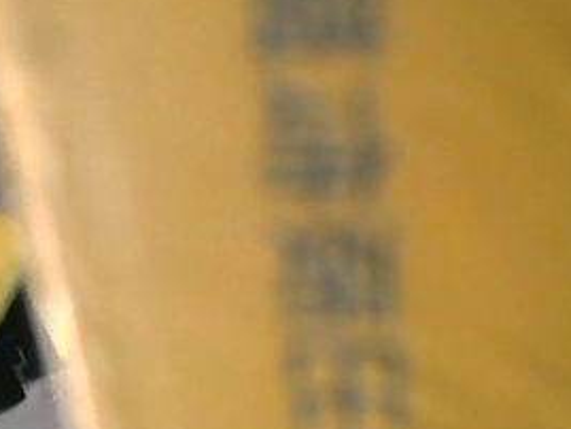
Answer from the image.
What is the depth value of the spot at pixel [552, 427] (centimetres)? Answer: 5.2 centimetres
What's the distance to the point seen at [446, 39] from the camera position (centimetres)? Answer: 4.6 centimetres
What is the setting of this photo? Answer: Unclear; an extreme close-up hides it
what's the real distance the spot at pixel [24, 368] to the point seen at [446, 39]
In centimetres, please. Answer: 30.9 centimetres
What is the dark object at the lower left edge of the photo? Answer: It is a black, angular object that is only partly in view, so it's hard to say exactly what it is.
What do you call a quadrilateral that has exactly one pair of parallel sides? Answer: It is called a trapezoid, or a trapezium in British English.
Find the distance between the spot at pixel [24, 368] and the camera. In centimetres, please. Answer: 33.0 centimetres
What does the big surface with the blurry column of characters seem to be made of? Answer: It seems to be made of cardboard or thick paper, though the blur makes it hard to be sure.
